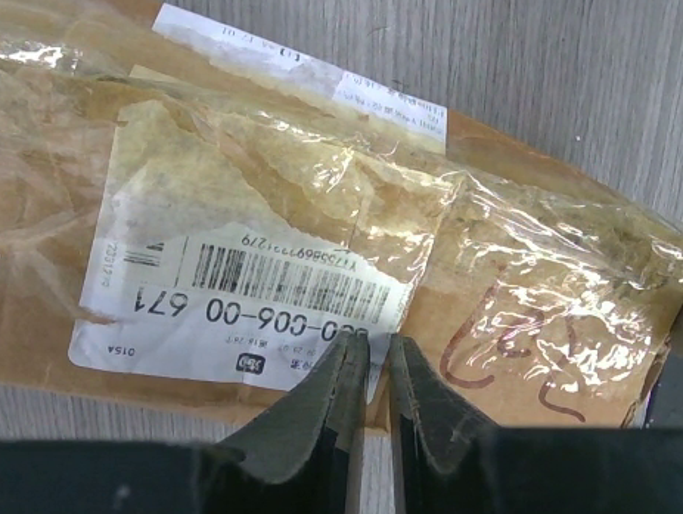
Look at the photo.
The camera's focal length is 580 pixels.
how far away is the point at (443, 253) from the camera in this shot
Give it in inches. 5 inches
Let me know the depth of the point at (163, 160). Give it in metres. 0.12 metres
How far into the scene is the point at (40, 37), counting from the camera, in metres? 0.12 metres
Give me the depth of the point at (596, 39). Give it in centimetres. 20 centimetres
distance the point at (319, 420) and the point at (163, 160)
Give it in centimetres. 6 centimetres
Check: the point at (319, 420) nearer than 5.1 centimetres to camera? no
